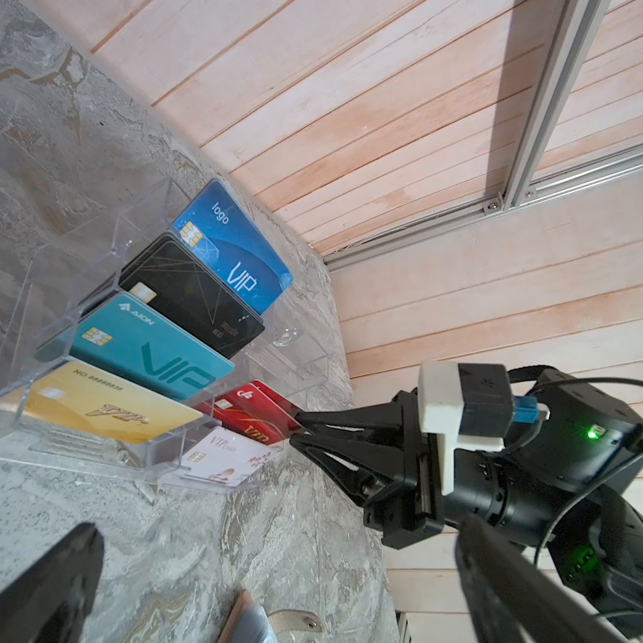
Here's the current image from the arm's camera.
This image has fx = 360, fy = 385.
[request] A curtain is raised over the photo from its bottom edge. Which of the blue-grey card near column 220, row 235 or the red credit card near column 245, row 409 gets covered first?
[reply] the red credit card
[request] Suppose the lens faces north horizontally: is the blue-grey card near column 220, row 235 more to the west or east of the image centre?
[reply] west
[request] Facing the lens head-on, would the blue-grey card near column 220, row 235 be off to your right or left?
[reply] right
